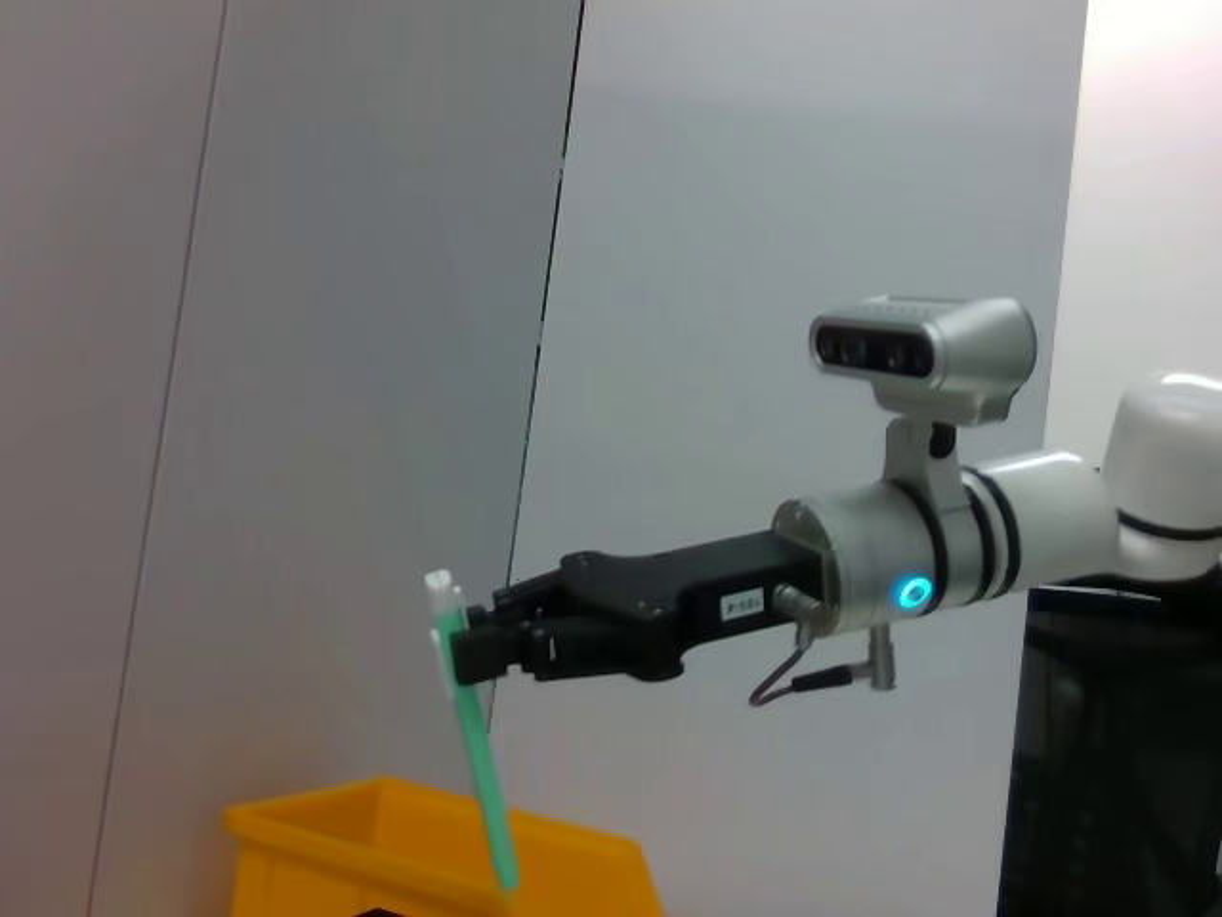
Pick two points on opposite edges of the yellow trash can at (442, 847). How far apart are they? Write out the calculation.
Physical size ≈ 21.6 cm
Edges: (237, 847), (640, 847)
Size in pixels = 640 - 237 = 403 px
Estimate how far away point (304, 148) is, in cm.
66.2
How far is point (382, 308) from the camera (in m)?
0.748
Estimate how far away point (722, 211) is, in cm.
93.1
